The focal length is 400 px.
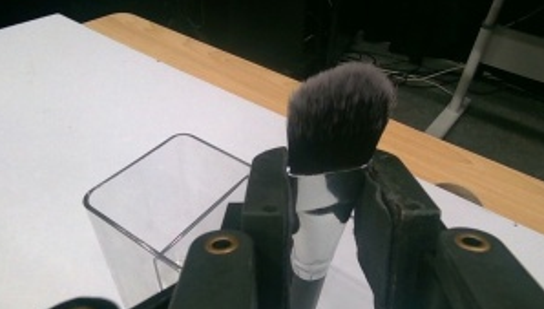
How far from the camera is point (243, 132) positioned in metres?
0.38

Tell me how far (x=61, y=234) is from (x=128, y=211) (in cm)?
11.9

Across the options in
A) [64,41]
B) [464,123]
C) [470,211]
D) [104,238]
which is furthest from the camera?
[464,123]

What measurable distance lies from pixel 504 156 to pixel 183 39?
133.9 cm

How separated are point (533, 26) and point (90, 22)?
5.345ft

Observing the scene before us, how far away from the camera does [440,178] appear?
36.9 centimetres

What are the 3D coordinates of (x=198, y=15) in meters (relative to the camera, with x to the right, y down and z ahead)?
(-0.275, -0.519, 1.494)

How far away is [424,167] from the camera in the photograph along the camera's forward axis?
1.248ft

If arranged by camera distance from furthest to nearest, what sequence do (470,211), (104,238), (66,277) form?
(470,211) > (66,277) > (104,238)

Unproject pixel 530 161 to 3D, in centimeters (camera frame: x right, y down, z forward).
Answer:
(95.9, 2.7, 142.8)

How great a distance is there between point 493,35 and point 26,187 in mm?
1550

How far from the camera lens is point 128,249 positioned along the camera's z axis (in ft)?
0.53

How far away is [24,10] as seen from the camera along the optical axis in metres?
1.07

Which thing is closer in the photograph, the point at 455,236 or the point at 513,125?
the point at 455,236

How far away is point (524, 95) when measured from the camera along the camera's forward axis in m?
1.78

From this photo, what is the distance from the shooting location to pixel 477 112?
1.65m

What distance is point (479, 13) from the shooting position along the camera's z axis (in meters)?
1.70

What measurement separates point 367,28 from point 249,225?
2.12 m

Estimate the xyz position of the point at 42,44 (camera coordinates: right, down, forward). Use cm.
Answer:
(-27.4, -13.2, 48.5)

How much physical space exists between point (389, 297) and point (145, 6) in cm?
152.7

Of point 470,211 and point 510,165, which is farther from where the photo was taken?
point 510,165

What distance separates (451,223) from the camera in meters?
0.30

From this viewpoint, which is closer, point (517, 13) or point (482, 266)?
point (482, 266)
